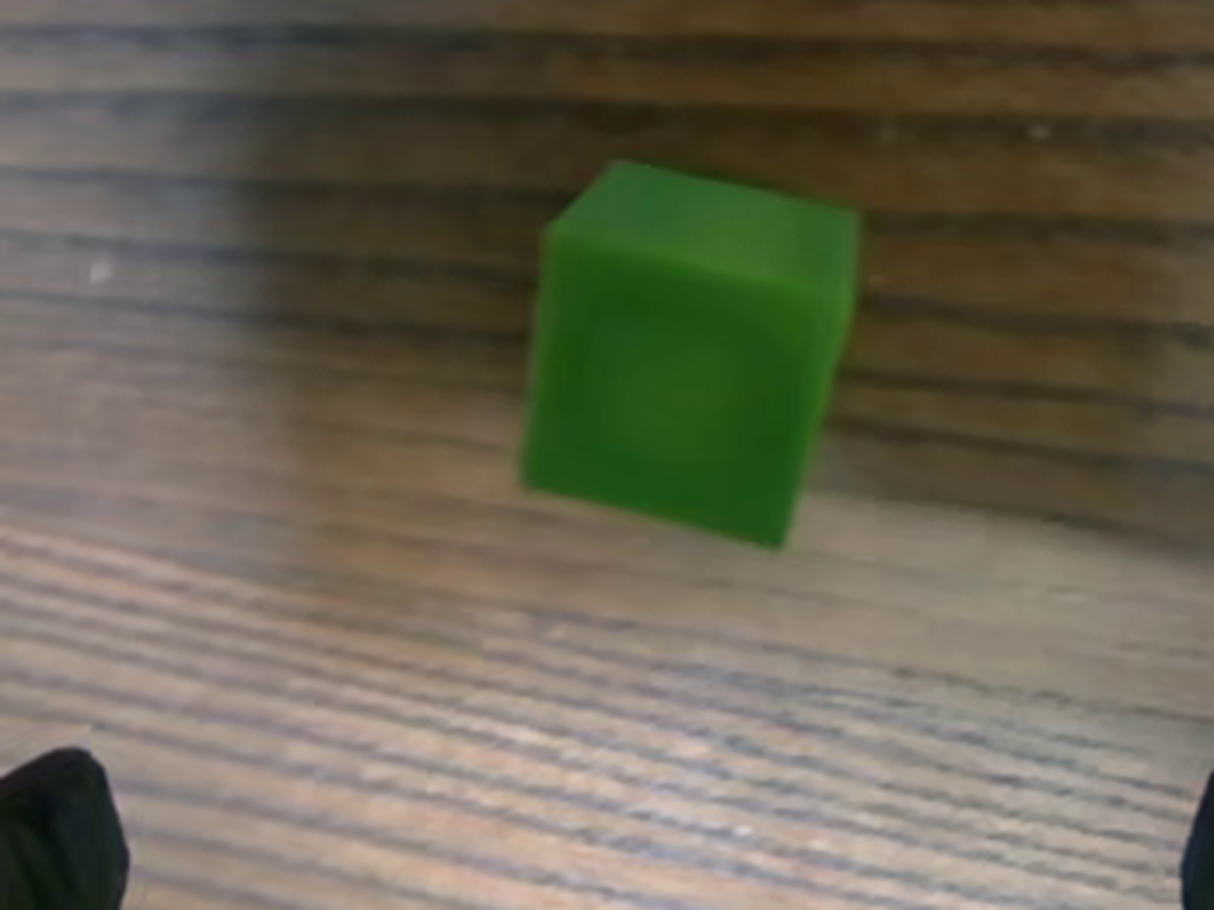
width of the green cube?
Options: 2.6 cm | 5.5 cm | 1.2 cm | 0.6 cm
=> 2.6 cm
Depth reading at the green cube?
Options: 9.8 cm | 4.9 cm
=> 9.8 cm
